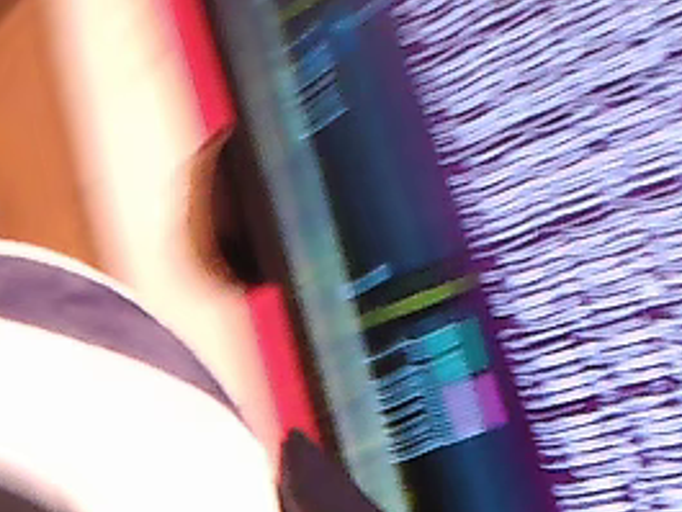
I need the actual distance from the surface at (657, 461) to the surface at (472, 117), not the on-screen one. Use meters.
~0.077 m
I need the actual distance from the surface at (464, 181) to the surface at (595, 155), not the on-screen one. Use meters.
~0.028 m
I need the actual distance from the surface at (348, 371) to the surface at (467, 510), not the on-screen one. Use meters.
~0.039 m
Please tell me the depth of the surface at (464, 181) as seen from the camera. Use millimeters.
~249 mm
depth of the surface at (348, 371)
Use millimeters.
~263 mm
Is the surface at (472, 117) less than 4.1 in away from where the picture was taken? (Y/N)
N
